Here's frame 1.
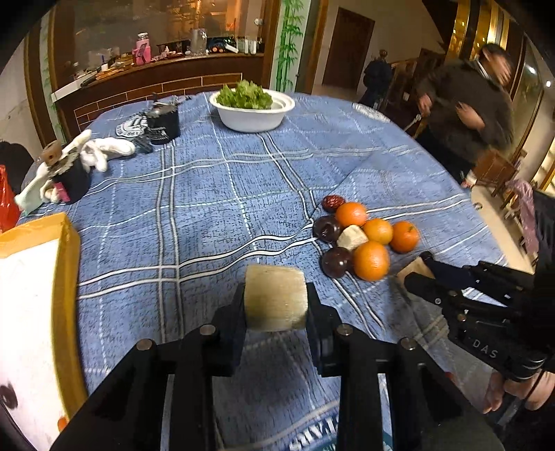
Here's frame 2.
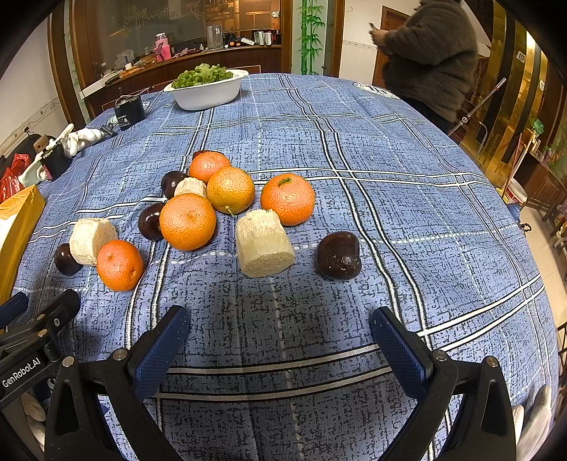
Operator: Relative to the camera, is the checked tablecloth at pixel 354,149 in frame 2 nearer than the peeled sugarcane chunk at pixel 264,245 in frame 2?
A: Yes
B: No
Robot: B
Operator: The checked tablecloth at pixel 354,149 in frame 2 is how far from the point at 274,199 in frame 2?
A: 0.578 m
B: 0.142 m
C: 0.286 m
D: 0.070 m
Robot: B
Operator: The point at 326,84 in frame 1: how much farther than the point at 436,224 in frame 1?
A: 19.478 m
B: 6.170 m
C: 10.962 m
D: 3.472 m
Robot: D
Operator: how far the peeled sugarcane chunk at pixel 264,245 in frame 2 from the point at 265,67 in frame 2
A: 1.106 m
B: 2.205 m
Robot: A
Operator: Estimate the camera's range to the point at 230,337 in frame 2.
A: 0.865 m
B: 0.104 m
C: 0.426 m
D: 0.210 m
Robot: B
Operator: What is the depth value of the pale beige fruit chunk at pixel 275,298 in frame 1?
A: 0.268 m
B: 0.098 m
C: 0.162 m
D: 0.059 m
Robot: B
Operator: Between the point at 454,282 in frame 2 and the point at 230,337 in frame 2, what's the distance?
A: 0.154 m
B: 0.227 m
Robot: A
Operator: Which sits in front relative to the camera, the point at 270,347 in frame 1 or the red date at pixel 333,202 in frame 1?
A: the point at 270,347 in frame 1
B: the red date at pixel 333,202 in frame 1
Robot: A
